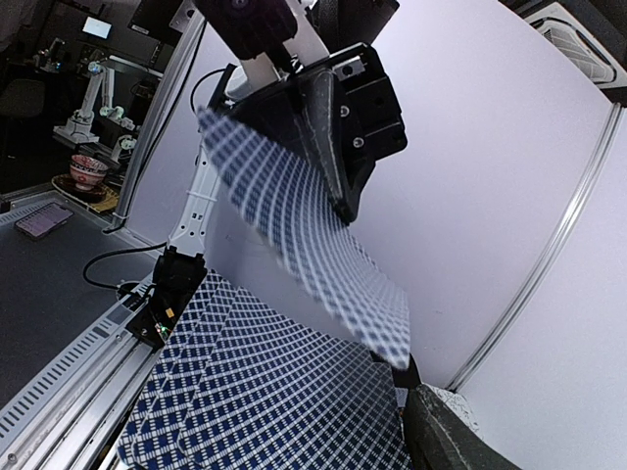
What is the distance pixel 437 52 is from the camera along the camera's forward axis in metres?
0.634

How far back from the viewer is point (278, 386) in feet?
0.274

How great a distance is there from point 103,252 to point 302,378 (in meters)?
0.715

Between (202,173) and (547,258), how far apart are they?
835 mm

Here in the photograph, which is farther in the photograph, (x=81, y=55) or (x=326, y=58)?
(x=81, y=55)

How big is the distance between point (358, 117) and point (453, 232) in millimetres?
650

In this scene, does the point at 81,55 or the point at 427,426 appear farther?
the point at 81,55

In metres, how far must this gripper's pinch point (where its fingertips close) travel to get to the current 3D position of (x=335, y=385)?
0.008

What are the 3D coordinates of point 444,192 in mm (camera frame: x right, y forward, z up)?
(295, 721, 94)

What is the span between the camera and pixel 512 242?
2.444 feet

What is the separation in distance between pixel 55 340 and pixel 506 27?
43.04 inches

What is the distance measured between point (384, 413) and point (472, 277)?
0.784 meters

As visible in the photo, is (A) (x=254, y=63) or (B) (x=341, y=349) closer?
(B) (x=341, y=349)

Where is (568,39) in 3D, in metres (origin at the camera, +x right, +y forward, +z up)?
(1.894, 1.692, 1.447)

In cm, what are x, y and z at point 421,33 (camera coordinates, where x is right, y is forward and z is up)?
(23.7, 62.4, 44.3)

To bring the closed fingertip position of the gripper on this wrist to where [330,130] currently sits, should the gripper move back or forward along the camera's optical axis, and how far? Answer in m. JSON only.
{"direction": "forward", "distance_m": 0.046}

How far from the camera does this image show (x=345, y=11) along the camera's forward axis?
20.1 cm

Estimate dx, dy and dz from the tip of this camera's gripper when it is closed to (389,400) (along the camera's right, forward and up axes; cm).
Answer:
(2.2, 0.2, -0.1)

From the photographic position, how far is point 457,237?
0.748m

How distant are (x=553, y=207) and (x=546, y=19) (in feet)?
6.841

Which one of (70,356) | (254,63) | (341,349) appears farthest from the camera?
(70,356)

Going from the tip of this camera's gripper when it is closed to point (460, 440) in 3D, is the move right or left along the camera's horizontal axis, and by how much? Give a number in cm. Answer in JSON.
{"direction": "right", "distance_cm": 3.1}

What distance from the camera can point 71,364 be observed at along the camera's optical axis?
36.3 cm

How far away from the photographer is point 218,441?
0.061 metres

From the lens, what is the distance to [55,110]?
2667 millimetres

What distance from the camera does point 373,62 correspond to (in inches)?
6.74

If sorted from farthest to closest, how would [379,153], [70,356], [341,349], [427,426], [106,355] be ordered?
[106,355] → [70,356] → [379,153] → [341,349] → [427,426]
